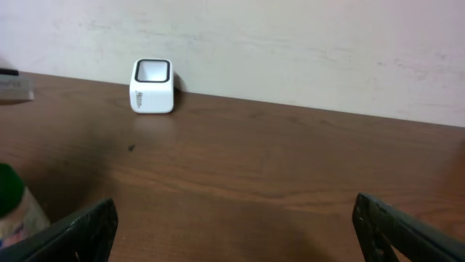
The remaining forward travel before the fingers are even with the green lid near [11, 185] is 8.7 centimetres.
Compared with the jaws, the green lid near [11, 185] is off to the left.
